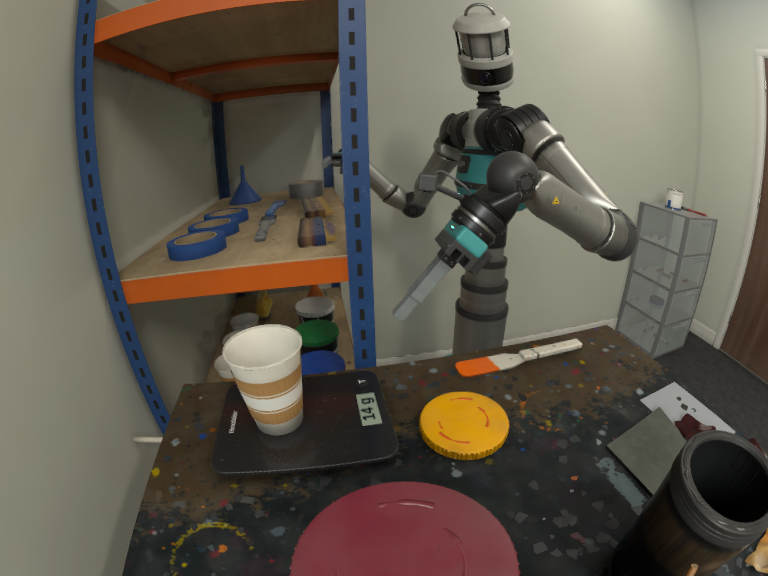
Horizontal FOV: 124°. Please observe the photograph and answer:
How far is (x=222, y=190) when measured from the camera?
49.26 inches

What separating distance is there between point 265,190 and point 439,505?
136.3 cm

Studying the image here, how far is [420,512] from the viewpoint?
16.4cm

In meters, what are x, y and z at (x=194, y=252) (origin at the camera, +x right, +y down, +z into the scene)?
(-0.317, -0.059, 0.534)

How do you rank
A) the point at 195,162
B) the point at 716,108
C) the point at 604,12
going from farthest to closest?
the point at 716,108 > the point at 604,12 > the point at 195,162

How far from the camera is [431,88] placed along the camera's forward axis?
4.242 feet

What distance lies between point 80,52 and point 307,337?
0.755 meters

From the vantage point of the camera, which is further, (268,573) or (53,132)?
(53,132)

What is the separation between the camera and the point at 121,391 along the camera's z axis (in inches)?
18.65

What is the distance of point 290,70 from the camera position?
3.008ft

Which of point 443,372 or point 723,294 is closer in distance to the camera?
point 443,372

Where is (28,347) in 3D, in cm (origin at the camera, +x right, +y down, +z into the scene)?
(-42.3, 7.1, 26.6)

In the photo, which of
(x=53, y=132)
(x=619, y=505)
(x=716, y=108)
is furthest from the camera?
(x=716, y=108)

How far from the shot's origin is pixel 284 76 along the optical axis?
992 millimetres

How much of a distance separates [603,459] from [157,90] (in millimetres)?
1099

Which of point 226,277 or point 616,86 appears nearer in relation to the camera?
point 226,277

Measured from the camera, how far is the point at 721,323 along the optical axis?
5.419 ft

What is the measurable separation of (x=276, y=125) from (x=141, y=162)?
741mm

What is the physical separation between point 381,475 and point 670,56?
266.8cm

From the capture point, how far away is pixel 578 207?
1.396 ft

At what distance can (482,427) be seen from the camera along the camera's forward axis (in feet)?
1.311

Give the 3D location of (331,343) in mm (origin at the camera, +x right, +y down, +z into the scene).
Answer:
(-126, 133, 839)

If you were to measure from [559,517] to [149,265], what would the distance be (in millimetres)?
691
